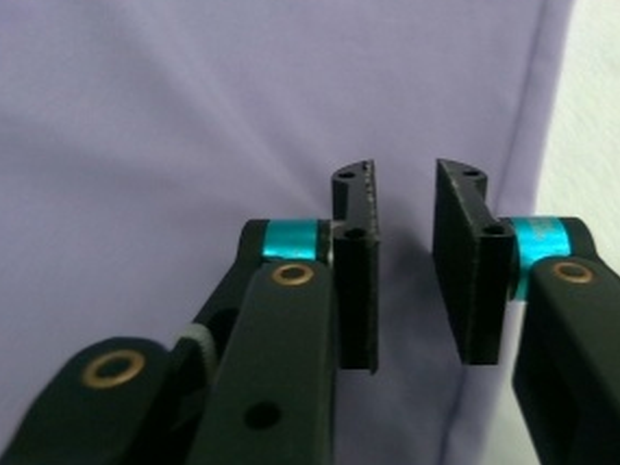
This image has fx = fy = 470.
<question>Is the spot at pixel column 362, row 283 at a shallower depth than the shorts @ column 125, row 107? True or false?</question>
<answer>true</answer>
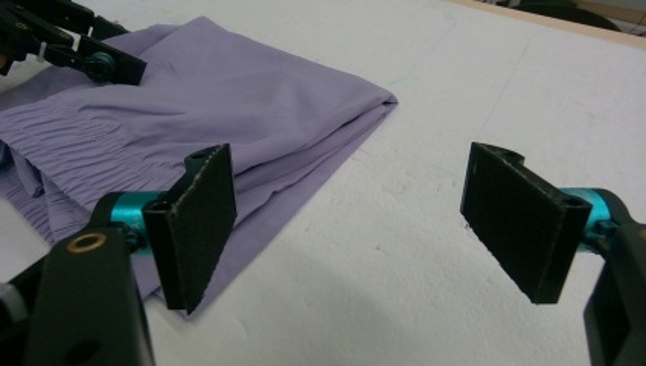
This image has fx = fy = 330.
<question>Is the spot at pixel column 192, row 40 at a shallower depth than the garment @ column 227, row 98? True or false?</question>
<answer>false</answer>
